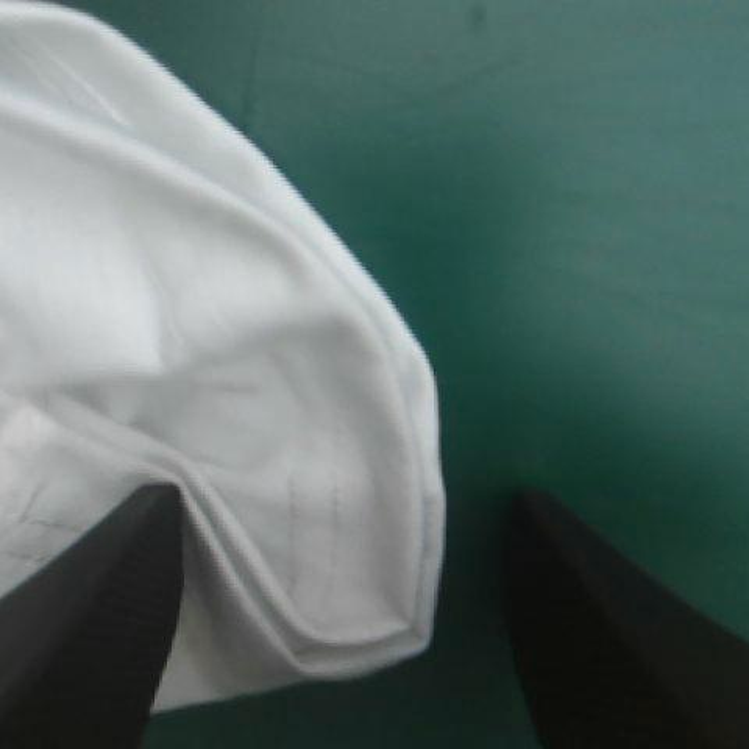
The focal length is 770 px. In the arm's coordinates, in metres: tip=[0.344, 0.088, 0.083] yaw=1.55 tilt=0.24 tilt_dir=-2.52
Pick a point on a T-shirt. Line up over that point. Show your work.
T-shirt: at (337, 593)
Where the gripper would land: (343, 540)
Gap right in the picture ≈ -0.001 m
Gap up in the picture ≈ -0.008 m
Picture right, in the arm's axes = (cos(yaw), sin(yaw)) = (cos(1.55), sin(1.55)) = (0.021, 1.000)
Picture up, in the arm's axes = (-sin(yaw), cos(yaw)) = (-1.000, 0.021)
Move = gap right * picture right + gap up * picture up = -0.001 * (0.021, 1.000) + (-0.008) * (-1.000, 0.021) = (0.008, -0.001) m
Goal = tip + move = (0.344, 0.088) + (0.008, -0.001) = (0.352, 0.087) m
Length of the move = sqrt(0.008^2 + (-0.001)^2) = 0.008 m
Lined up before the move (within 0.02 m)? 0.008 < 0.02, so yes
